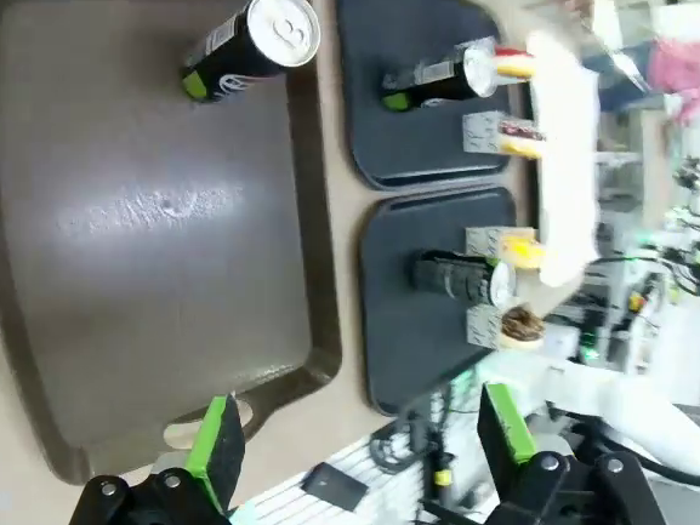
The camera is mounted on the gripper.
Q1. How far is pixel (37, 285) away from pixel (290, 73)? (Unit: mm) Leave out the unit.
A1. 276

Q2. Which would the camera see as farther away: pixel (147, 496) or pixel (468, 507)?
A2. pixel (468, 507)

Q3. Can you tell how far pixel (141, 84) is from the camera? (Unit: mm) Leave out the unit.
A3. 287

Q4. Distance from pixel (468, 507) to pixel (307, 347)? (Unit: mm) Leave out the unit.
A4. 933

Q5. Depth to pixel (676, 439), please. (Unit: mm) Leave out the unit.
A5. 824

Q6. quick check: pixel (307, 347) or pixel (37, 285) closer to cam?
A6. pixel (37, 285)

Q7. In this picture, how far from the camera is pixel (290, 73)? (Unit: mm) Leave out the unit.
A7. 371

